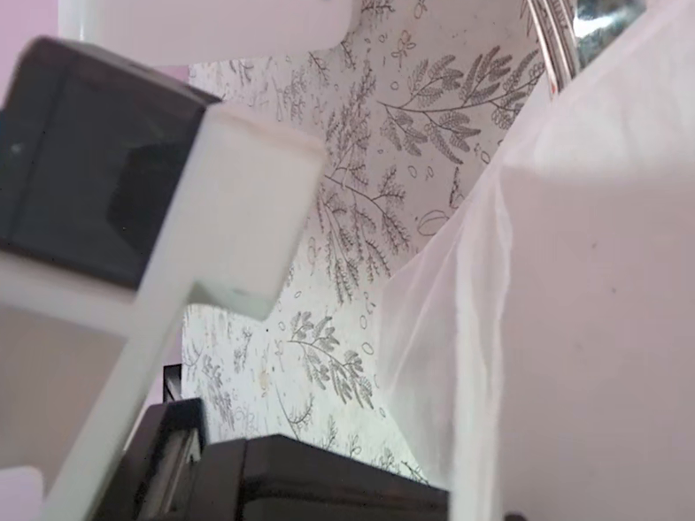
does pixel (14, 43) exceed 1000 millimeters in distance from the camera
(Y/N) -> N.
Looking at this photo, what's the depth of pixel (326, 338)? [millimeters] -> About 313 millimeters.
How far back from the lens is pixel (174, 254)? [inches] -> About 4.0 inches.
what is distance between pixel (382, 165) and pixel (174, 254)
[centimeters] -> About 16.1 centimeters.
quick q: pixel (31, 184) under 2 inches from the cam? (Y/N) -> N.
